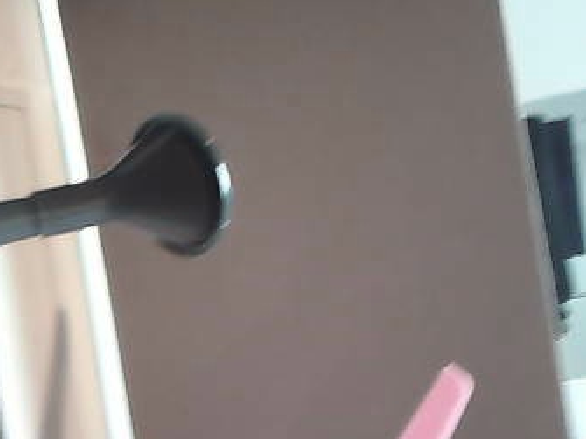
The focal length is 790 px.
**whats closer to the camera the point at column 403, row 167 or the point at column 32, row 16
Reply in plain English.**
The closer one is the point at column 403, row 167.

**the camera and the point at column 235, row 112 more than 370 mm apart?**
Yes.

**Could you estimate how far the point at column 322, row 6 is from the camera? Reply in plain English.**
It's 553 mm away.

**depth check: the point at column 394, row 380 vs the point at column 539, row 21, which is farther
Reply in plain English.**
The point at column 539, row 21, it's more distant.

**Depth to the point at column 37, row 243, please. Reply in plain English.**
About 577 mm from the camera.

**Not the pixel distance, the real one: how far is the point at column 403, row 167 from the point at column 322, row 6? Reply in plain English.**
Best guess: 125 mm.

